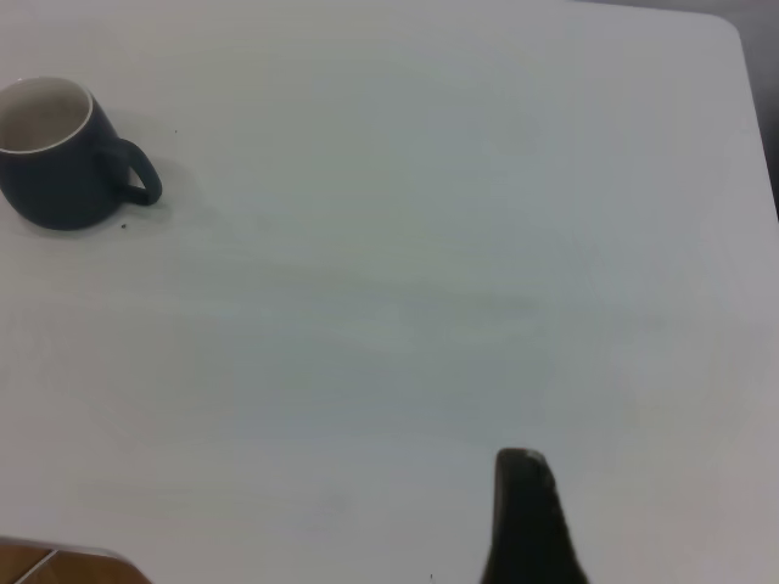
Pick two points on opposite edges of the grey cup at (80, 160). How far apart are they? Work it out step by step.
Physical size ≈ 10.2 cm
Endpoints: (80, 86), (80, 228)
Size in the image = 228 - 86 = 142 px
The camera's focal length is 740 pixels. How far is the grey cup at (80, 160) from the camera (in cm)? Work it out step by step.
Distance from the camera = focal length * physical size / size in the image = 740 * 10.2 / 142 = 53.2 cm
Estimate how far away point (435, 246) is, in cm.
55.3
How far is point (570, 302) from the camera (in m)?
0.529
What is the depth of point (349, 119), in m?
0.617
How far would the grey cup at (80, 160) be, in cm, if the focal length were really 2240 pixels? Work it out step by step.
Distance from the camera = focal length * physical size / size in the image = 2240 * 10.2 / 142 = 160.9 cm
